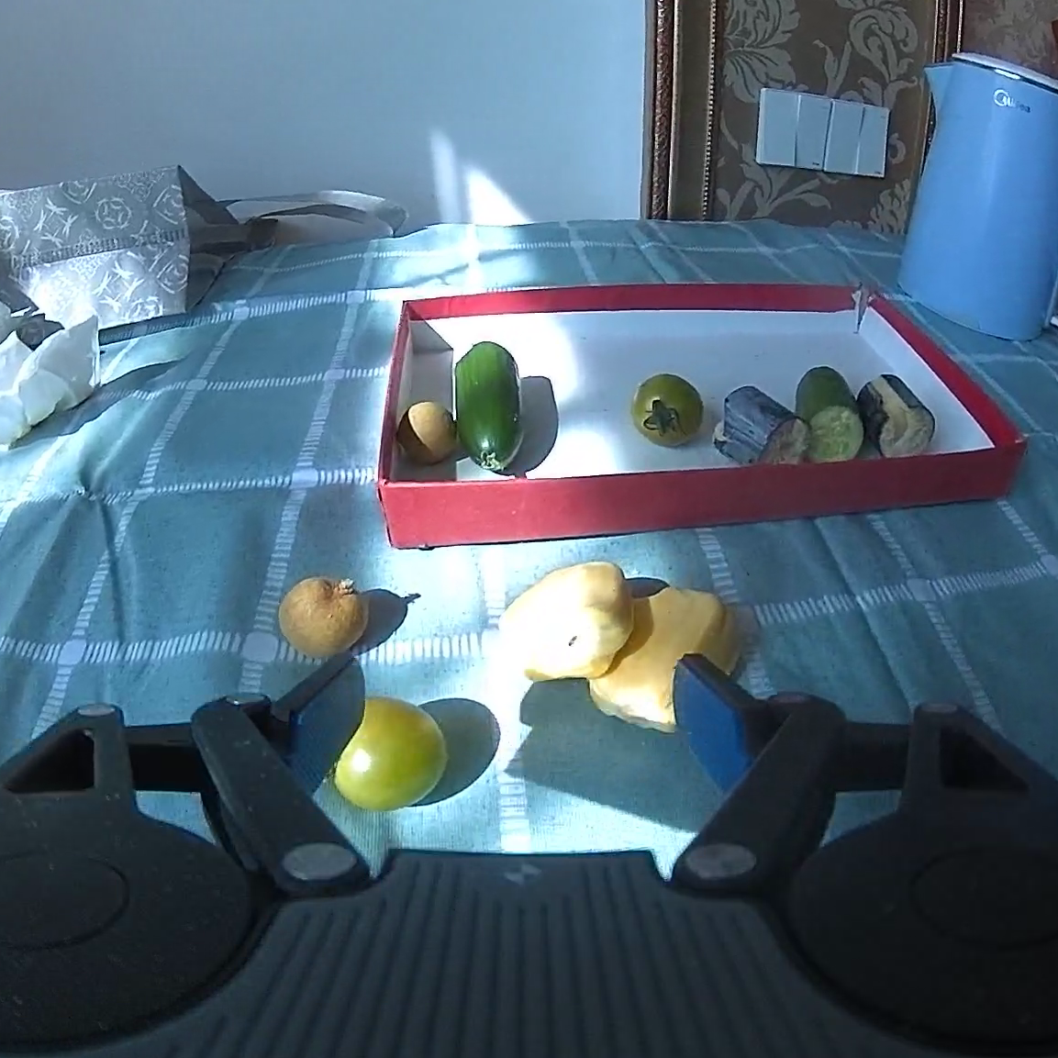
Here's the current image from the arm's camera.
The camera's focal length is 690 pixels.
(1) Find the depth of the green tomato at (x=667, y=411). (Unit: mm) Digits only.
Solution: 305
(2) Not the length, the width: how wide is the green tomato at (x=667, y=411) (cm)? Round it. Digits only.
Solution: 3
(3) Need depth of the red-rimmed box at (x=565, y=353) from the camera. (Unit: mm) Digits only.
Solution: 399
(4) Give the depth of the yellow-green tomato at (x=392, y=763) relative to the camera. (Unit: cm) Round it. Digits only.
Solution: 18
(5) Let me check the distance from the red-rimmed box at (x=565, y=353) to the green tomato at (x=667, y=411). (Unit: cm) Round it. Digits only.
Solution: 11
